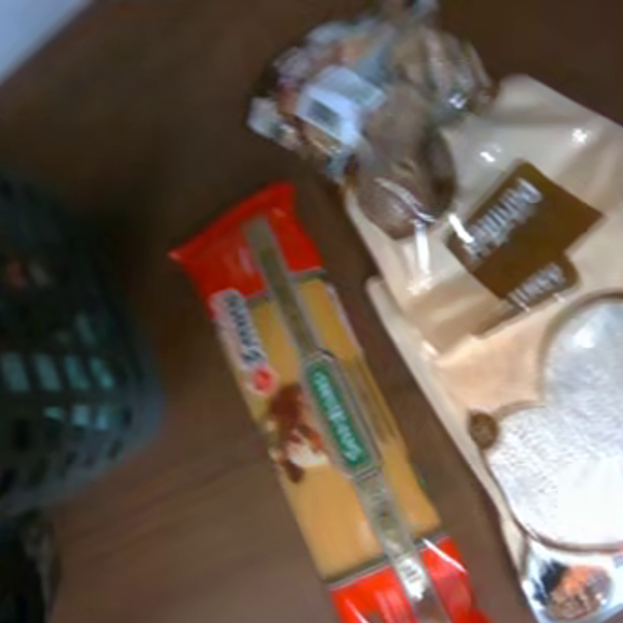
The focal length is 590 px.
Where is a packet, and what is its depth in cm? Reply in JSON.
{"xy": [388, 564], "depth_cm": 34.7}
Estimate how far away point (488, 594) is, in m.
0.355
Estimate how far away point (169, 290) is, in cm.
44.9
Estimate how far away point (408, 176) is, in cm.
34.3
